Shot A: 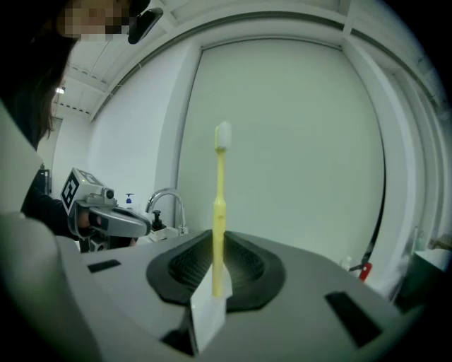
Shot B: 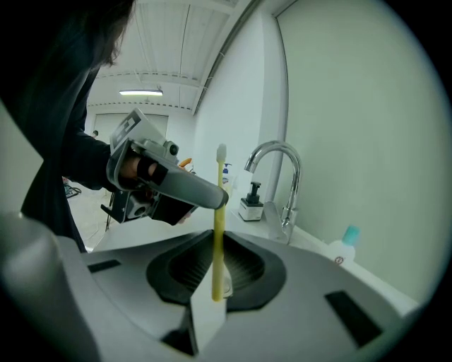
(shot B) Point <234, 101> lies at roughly seventy-one centimetres from the camera.
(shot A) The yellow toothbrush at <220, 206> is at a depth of ten centimetres.
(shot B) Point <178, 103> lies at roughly two hundred sixty-two centimetres from the camera.
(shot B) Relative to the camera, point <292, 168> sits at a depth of forty-six centimetres.
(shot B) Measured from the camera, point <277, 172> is fifty-four centimetres away.
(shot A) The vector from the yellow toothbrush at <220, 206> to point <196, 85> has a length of one hundred one centimetres.
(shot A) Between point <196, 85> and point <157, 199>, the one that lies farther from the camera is point <196, 85>.
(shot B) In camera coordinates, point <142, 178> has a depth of ten centimetres.
